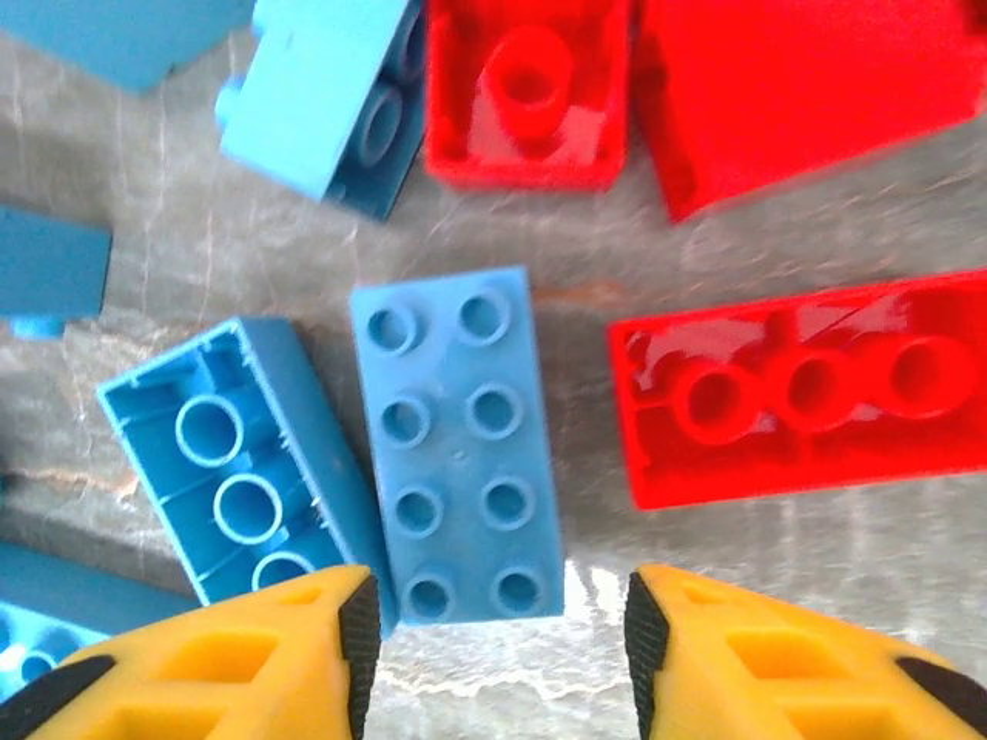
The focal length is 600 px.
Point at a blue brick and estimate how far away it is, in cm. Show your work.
Position in the image: (460, 447)
Edges: (437, 278), (481, 621)
Apparent size = √((481 − 437)² + (621 − 278)²) = 346 px
True size ≈ 6.2 cm
Distance = focal length × true size / apparent size = 600 × 6.2 / 346 = 10.8 cm
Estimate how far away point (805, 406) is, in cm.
10.0
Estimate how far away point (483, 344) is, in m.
0.100
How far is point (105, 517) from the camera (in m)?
0.139
